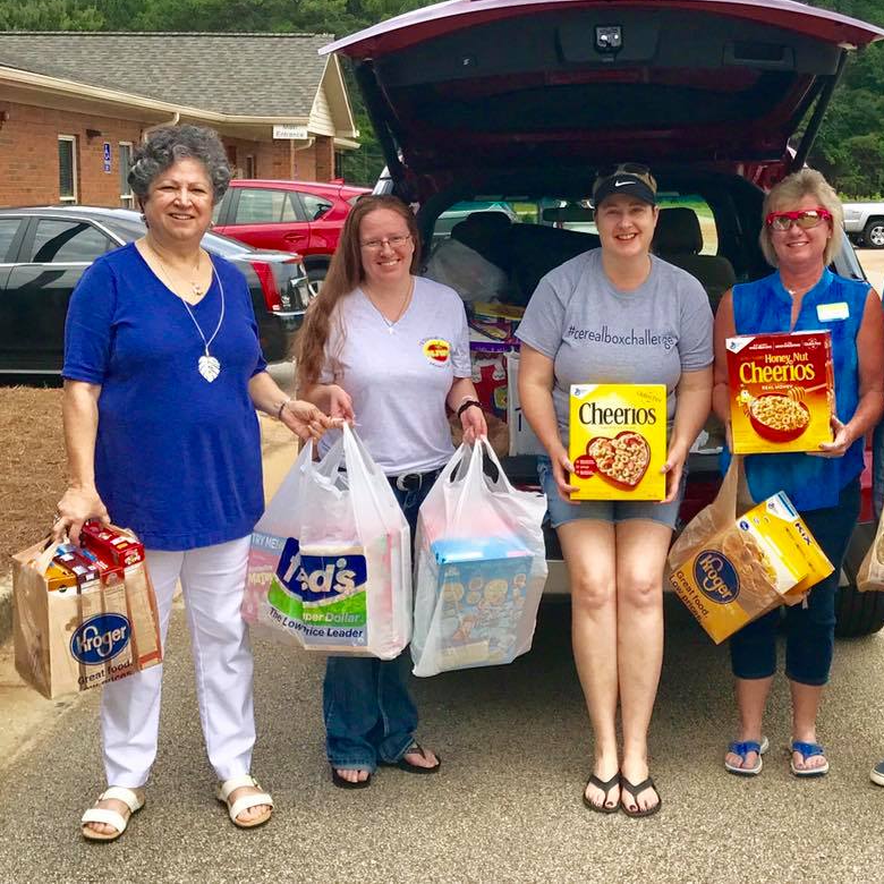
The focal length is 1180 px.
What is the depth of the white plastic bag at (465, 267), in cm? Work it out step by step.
Endpoints: (433, 250), (500, 296)
Real size ≈ 30.1 cm
Apparent size = sqrt((500 - 433)^2 + (296 - 250)^2) = 81 px
Distance = focal length * real size / apparent size = 1180 * 30.1 / 81 = 438.5 cm
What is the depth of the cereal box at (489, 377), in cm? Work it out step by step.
Endpoints: (493, 345), (486, 415)
Real size ≈ 23.7 cm
Apparent size = sqrt((493 - 486)^2 + (415 - 345)^2) = 70 px
Distance = focal length * real size / apparent size = 1180 * 23.7 / 70 = 399.5 cm
